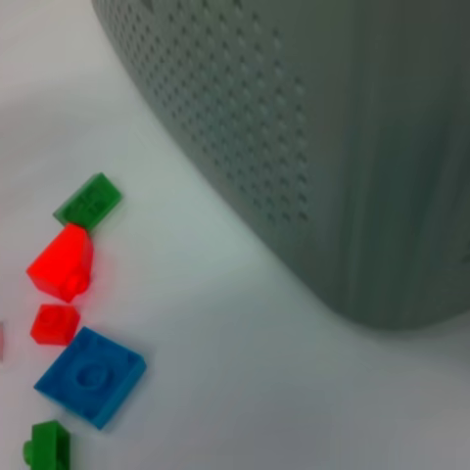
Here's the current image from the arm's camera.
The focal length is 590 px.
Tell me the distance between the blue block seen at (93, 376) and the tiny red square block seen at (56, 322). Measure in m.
approx 0.032 m

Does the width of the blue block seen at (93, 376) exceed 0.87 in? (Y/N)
Y

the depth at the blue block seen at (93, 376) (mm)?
I'd estimate 241 mm.

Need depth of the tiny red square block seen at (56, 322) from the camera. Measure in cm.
About 25.7 cm.

